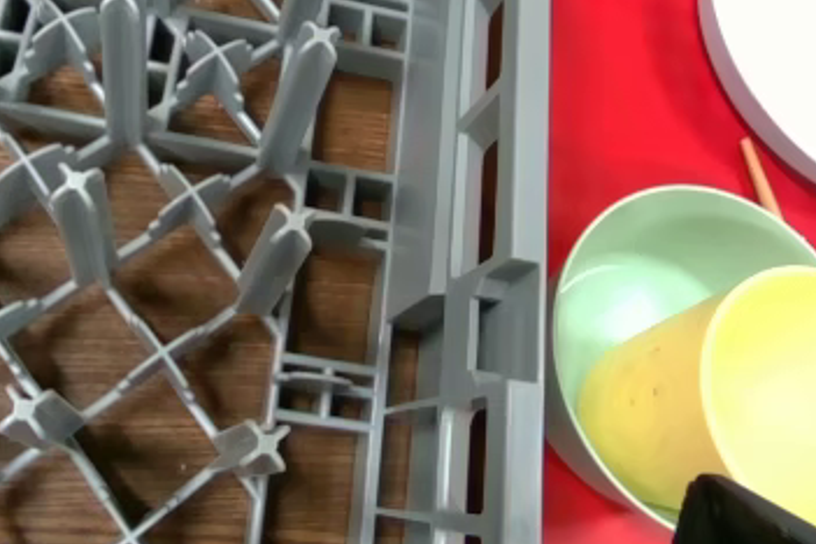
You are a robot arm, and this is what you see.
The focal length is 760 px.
Question: Sideways adjustment for the rack located at (480, 180)? Give it in inches. Leave out the unit. Positive means right.
Answer: 2.1

Question: After going 2.4 inches forward, am I still short of the rack located at (480, 180)?
Answer: yes

